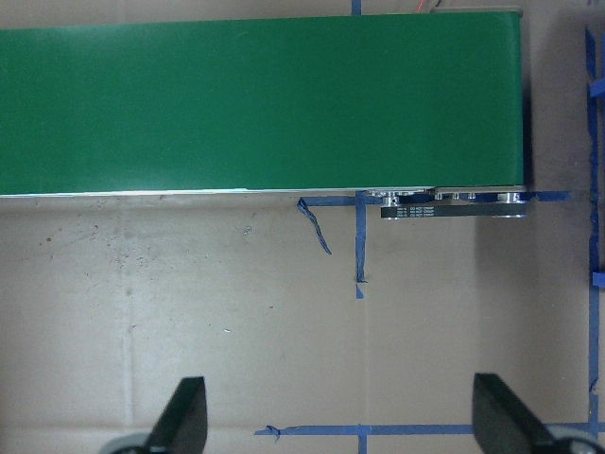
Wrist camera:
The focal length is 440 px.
- Is it the point at (256,115) or the point at (195,350) that's farther from the camera?
a: the point at (195,350)
b: the point at (256,115)
- a
- Distance from the point at (195,350) to the point at (256,115)?
a: 253 millimeters
b: 794 millimeters
c: 449 millimeters
- a
- Depth to the point at (75,202), please.
a: 467 millimeters
b: 319 millimeters
- a
- The point at (508,264) — depth?
a: 89 millimeters
b: 265 millimeters
c: 154 millimeters
d: 455 millimeters
- d
- Find the depth of the point at (284,288).
a: 1993 millimeters
b: 961 millimeters
c: 223 millimeters
d: 463 millimeters
- d
